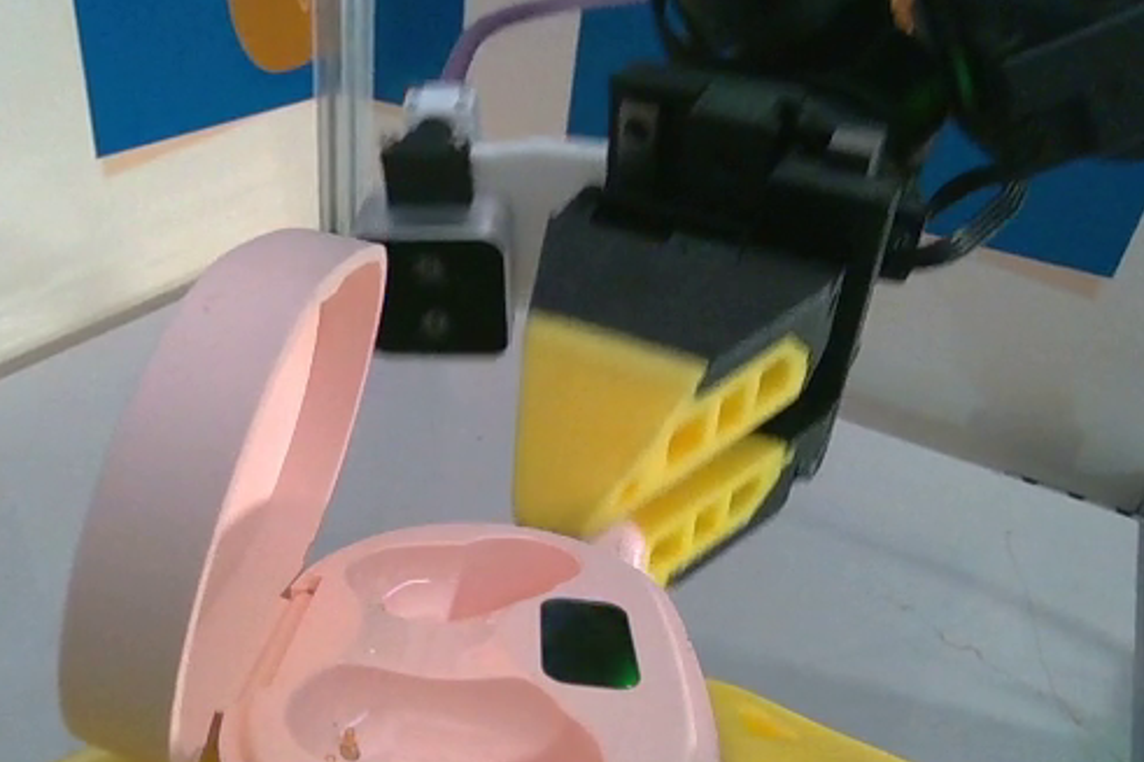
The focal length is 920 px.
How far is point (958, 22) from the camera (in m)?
0.230
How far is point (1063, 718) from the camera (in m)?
0.448
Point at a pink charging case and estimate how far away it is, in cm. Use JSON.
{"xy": [455, 718], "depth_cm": 7.4}
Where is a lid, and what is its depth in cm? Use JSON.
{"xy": [234, 429], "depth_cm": 6.2}
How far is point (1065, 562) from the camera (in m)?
0.551
